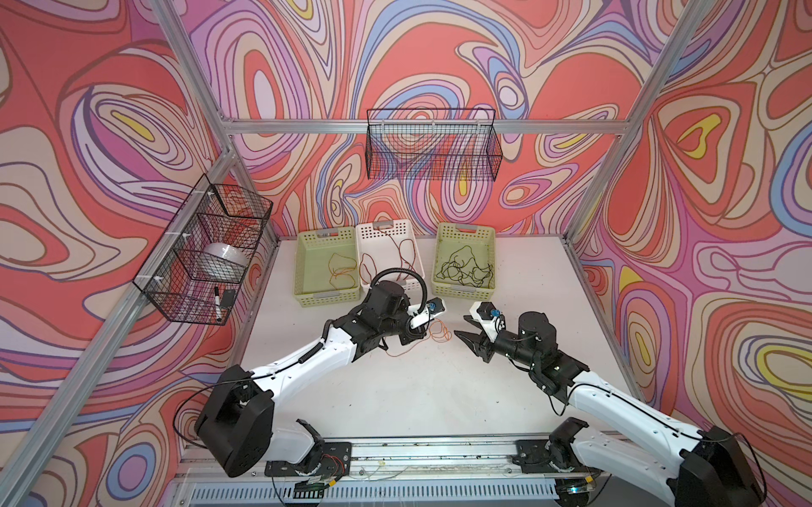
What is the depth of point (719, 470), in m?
0.44
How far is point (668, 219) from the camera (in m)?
0.80
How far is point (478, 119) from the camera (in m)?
0.93
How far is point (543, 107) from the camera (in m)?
0.92
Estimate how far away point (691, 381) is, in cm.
73.6
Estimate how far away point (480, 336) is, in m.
0.70
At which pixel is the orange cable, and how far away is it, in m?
(343, 274), 1.097 m
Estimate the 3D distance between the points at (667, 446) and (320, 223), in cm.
114.3
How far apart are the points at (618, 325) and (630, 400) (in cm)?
58.7
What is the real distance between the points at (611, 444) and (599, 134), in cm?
88.5
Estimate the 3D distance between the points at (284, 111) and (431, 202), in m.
0.56
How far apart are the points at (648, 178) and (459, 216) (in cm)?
58.9
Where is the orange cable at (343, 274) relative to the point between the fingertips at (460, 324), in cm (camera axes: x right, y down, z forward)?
-36.1, -11.9, 31.5
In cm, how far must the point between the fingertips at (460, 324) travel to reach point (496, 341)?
11.1
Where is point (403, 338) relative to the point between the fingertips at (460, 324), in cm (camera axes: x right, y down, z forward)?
-14.3, 2.6, -4.3
